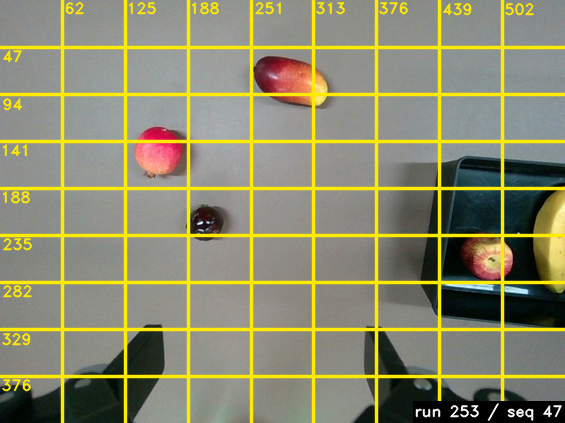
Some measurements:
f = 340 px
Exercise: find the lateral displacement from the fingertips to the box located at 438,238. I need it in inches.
Maybe 9.7 in right.
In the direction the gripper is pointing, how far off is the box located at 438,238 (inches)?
Approx. 14.1 in.
